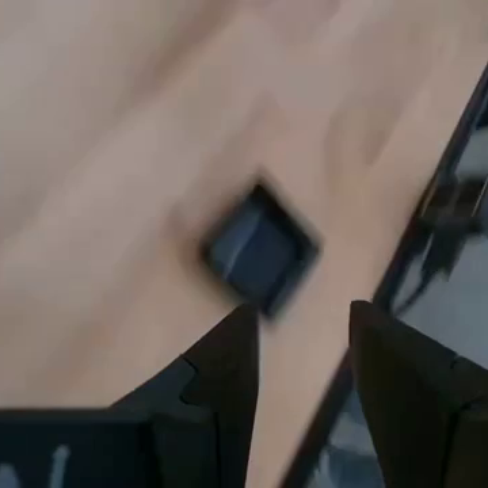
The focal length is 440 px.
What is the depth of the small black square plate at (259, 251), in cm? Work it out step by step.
Real size ≈ 5.8 cm
Edges: (226, 217), (295, 286)
Size in pixels = √((295 − 226)² + (286 − 217)²) = 98 px
Depth = focal length × real size ÷ size in pixels = 440 × 5.8 ÷ 98 = 26.0 cm
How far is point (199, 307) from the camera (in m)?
0.24
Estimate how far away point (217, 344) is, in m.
0.08
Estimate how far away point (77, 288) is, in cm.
20.5
